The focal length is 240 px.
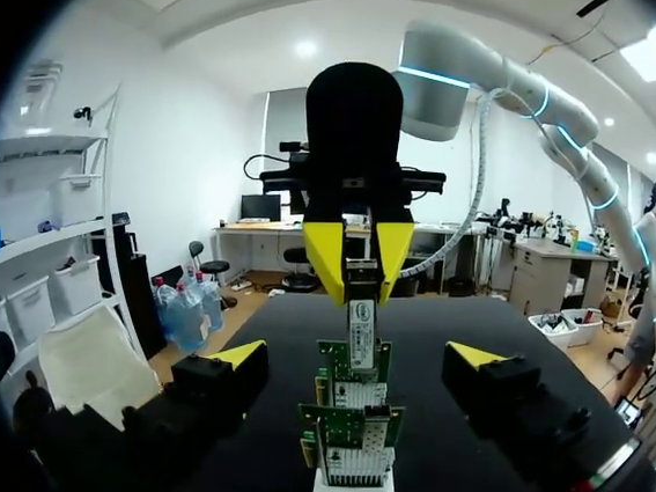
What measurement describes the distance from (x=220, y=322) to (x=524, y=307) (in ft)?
8.218

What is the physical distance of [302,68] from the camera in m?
2.262

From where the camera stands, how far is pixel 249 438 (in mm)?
217

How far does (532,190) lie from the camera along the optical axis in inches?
89.90

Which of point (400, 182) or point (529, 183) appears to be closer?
point (400, 182)

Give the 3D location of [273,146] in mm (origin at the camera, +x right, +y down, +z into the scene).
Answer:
(-755, -1338, 3045)

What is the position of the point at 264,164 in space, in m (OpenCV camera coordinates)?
(-0.887, -1.105, 3.136)

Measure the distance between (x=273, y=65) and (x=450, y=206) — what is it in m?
2.713

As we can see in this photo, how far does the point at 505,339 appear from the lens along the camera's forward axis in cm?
38.1

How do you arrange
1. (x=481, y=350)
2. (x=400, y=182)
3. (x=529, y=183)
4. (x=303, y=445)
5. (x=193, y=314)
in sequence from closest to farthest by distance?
(x=303, y=445) → (x=400, y=182) → (x=481, y=350) → (x=193, y=314) → (x=529, y=183)

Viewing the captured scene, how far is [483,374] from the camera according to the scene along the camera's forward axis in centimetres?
6.2

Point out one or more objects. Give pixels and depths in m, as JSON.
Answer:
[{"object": "module", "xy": [360, 327], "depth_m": 0.109}]

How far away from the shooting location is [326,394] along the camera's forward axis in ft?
0.687

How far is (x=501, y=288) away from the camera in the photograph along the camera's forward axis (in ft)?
6.034

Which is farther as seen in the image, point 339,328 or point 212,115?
point 212,115

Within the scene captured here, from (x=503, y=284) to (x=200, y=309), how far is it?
2573 millimetres

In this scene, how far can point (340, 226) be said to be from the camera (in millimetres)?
164

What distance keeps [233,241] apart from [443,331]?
9.849 ft
